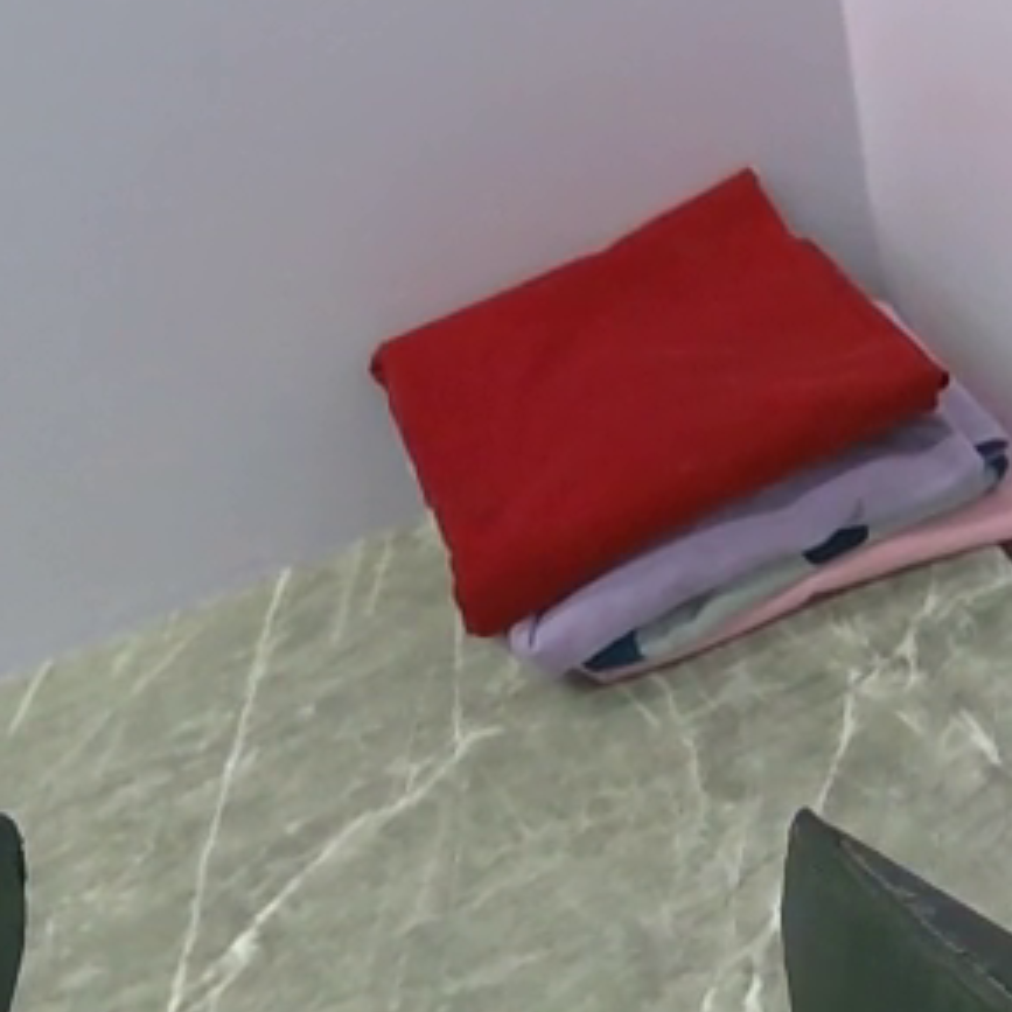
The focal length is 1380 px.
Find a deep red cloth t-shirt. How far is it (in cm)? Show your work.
Location: (639, 386)
Endpoints: (424, 497), (846, 277)
Apparent size = √((846 − 424)² + (497 − 277)²) = 476 px
Real size ≈ 21.3 cm
Distance from the camera = focal length × real size / apparent size = 1380 × 21.3 / 476 = 61.8 cm
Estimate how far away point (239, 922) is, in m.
0.592
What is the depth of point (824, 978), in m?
0.132
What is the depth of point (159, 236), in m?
0.667
